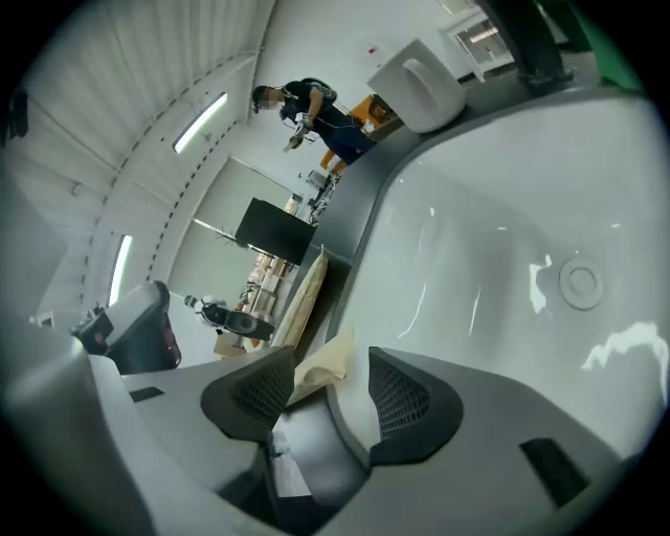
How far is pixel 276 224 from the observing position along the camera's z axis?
4.074 feet

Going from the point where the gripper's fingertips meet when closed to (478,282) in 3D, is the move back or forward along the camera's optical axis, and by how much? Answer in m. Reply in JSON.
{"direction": "back", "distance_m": 0.025}

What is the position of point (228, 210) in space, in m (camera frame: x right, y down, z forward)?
(-2.390, -1.328, 3.180)

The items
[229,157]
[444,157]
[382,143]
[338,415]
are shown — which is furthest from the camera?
[229,157]

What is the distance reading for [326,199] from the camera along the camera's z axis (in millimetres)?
2897

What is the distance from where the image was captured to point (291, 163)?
3430mm

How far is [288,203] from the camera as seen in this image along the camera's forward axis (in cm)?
372.0

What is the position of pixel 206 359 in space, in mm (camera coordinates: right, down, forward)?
(-2944, 2160, 2837)

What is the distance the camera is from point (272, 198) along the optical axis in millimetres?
3581

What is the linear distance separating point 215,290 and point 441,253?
4.261 metres

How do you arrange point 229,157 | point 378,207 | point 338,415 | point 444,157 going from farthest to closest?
point 229,157 → point 378,207 → point 444,157 → point 338,415

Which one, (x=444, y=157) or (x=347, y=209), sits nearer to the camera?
(x=444, y=157)

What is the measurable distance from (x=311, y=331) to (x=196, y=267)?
13.702 feet

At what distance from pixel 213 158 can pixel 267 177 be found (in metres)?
1.382

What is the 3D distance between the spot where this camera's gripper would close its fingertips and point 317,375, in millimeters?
37

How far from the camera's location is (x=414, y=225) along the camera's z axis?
0.481 feet

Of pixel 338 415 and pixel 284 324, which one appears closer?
pixel 338 415

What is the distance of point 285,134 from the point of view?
10.129 ft

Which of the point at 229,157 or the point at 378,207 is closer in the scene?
the point at 378,207

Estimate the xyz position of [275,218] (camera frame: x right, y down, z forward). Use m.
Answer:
(-0.462, -0.412, 1.235)

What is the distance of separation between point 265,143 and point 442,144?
4.481 m

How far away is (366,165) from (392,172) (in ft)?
0.322

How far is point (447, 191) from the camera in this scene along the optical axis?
0.123 metres

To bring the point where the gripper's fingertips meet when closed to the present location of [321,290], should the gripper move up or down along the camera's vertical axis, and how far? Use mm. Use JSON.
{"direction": "up", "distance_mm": 23}

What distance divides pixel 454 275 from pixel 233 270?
409.0cm

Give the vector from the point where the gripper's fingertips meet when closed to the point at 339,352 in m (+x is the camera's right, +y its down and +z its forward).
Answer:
(0.014, 0.018, 0.017)

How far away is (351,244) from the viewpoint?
0.197 meters
